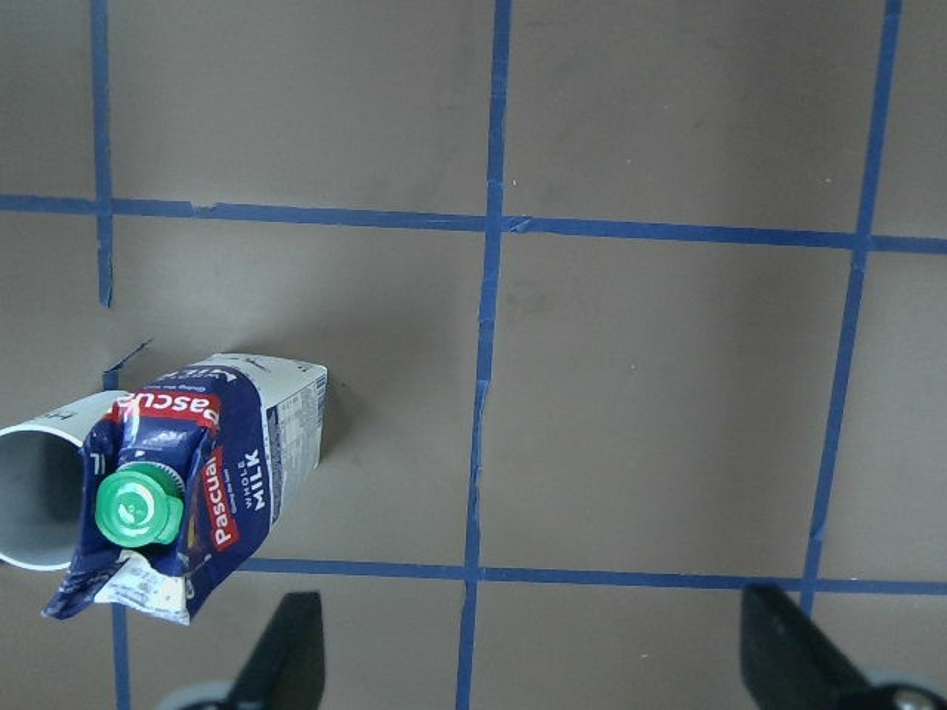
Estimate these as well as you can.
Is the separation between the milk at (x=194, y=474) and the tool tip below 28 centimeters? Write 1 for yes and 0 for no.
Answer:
1
